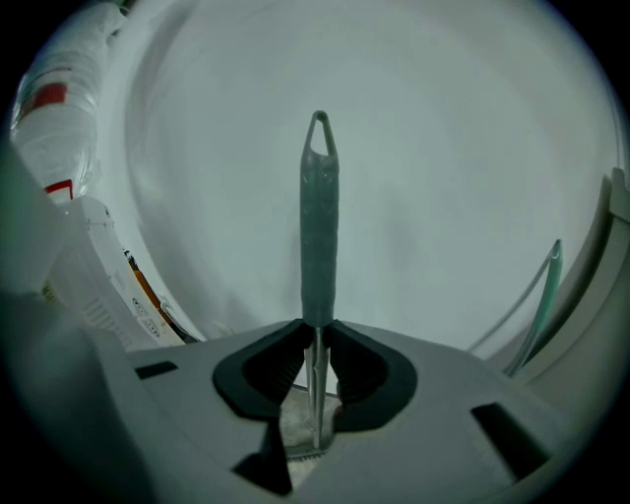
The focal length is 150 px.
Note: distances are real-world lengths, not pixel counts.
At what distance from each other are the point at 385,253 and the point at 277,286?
0.473ft

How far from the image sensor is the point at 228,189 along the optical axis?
15.0 cm

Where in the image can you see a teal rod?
[551,284]

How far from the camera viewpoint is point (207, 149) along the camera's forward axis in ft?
0.435

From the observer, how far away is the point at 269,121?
0.107 metres

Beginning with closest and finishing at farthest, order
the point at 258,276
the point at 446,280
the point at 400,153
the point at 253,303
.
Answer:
1. the point at 400,153
2. the point at 446,280
3. the point at 258,276
4. the point at 253,303

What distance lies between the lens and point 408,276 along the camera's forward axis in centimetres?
13.7

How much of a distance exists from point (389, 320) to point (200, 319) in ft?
1.854

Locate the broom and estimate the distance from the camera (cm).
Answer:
[319, 218], 8.7 cm

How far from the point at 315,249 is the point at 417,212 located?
93mm

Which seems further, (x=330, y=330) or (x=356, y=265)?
(x=356, y=265)

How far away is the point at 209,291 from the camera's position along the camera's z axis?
27.8 cm

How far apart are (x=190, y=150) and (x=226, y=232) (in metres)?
0.124

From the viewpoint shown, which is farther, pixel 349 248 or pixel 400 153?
pixel 349 248

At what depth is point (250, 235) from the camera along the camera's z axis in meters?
0.170

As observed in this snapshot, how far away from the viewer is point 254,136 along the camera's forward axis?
0.116m

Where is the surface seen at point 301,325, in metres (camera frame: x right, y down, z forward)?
(-0.010, 0.054, 0.097)

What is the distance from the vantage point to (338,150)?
10.7 centimetres

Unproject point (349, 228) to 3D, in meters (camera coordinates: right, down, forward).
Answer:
(0.031, -0.017, 0.133)
